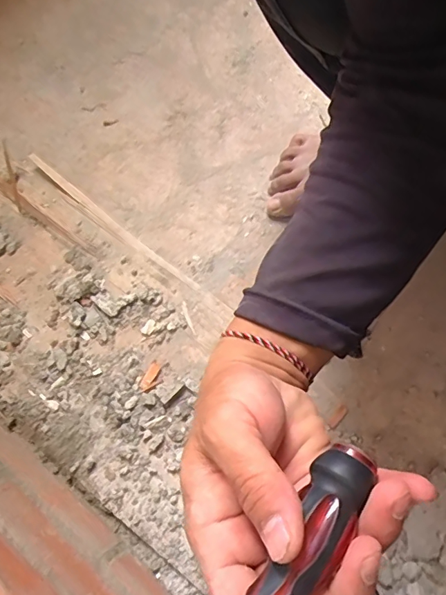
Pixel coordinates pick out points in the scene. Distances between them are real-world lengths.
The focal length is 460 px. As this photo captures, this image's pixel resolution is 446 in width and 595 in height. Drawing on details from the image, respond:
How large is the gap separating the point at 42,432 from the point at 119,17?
21.29 inches

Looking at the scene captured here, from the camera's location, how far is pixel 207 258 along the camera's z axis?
53.3 centimetres

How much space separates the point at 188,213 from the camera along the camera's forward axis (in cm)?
55.1

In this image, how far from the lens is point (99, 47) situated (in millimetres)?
615

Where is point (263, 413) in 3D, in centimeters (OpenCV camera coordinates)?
(1.8, 5.2, 20.6)

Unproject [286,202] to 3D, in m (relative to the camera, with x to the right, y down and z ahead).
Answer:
(0.073, -0.109, 0.533)

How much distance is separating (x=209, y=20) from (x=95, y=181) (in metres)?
0.275

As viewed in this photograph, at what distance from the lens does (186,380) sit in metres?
0.491

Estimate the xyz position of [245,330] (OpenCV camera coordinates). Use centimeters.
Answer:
(1.3, 1.9, 26.0)

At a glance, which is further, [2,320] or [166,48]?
[166,48]

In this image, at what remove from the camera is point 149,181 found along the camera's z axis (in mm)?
561

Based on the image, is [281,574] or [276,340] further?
[276,340]

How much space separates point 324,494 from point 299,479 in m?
0.041

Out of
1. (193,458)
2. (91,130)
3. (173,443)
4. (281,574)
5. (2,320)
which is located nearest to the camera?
(281,574)

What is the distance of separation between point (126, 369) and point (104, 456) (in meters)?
0.092

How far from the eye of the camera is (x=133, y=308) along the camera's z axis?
0.518m

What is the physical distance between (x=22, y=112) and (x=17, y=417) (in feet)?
1.227

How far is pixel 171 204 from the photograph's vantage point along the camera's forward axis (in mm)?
554

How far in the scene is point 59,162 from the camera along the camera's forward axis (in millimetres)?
565

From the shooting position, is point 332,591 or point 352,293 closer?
point 332,591

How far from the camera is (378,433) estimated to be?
472mm

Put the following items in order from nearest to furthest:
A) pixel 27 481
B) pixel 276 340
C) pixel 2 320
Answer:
pixel 276 340
pixel 27 481
pixel 2 320

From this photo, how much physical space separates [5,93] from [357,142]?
0.499 m
